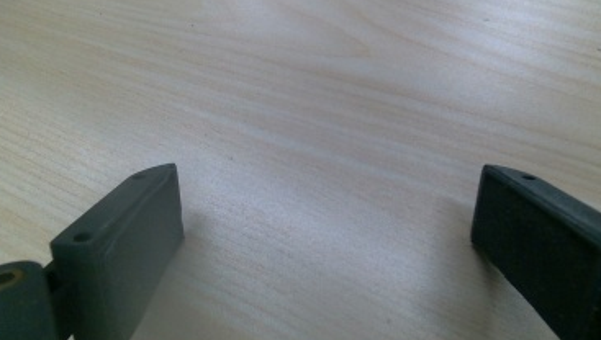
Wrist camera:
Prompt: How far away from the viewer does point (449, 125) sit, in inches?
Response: 4.8 inches.

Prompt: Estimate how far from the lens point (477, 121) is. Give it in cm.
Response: 12.2 centimeters.

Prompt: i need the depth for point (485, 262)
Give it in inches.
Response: 4.0 inches.

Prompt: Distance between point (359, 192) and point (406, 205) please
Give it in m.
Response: 0.015 meters.

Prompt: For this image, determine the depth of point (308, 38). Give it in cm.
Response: 13.9 centimeters.

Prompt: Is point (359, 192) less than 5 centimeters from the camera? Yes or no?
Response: No.

